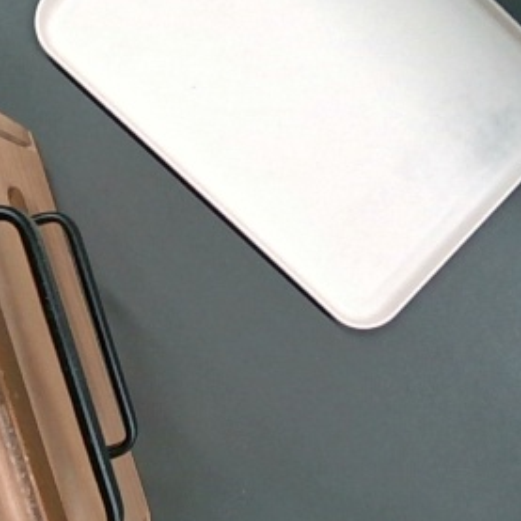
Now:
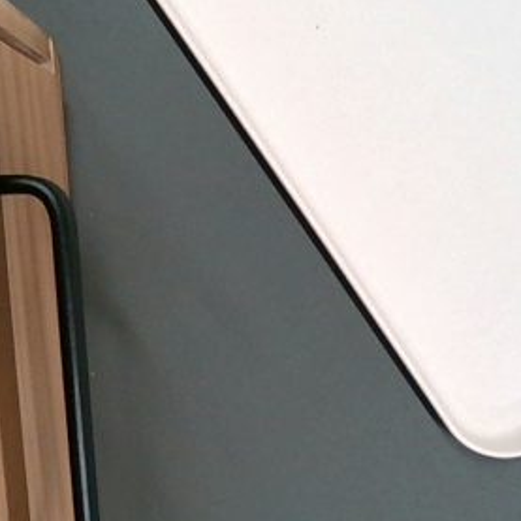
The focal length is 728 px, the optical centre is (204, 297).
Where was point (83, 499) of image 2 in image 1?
[119, 386]
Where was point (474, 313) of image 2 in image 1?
[334, 241]
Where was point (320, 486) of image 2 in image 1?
[266, 376]
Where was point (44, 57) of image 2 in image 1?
[28, 142]
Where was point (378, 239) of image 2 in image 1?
[263, 209]
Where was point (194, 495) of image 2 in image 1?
[186, 403]
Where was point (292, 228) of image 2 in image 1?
[207, 215]
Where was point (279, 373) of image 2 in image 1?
[221, 309]
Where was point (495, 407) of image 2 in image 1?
[362, 298]
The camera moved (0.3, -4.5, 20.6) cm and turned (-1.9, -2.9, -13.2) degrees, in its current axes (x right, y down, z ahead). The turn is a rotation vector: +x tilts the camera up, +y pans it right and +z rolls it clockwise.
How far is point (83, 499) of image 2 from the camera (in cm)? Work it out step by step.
Match in image 1: (119, 386)
Lens distortion: small
Corrected for the turn = (119, 386) rotated by (1.9, 2.9, 13.2) degrees = (141, 344)
Disparity in y = 344 − 499 = -155 px
Pixels from centre = 344 − 297 = 47 px
Depth = (focal length × move down − pixels from centre × move ahead) / disparity = (728 × (-4.5) − 47 × 20.6) / (-155) = (-3276 − 968.2) / (-155) = -4244.2 / (-155) = 27.4 cm
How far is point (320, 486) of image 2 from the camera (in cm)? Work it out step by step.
Match in image 1: (266, 376)
Lens distortion: small
Corrected for the turn = (266, 376) rotated by (1.9, 2.9, 13.2) degrees = (286, 368)
Disparity in y = 368 − 486 = -118 px
Pixels from centre = 368 − 297 = 71 px
Depth = (focal length × move down − pixels from centre × move ahead) / disparity = (728 × (-4.5) − 71 × 20.6) / (-118) = (-3276 − 1462.6) / (-118) = -4738.6 / (-118) = 40.2 cm
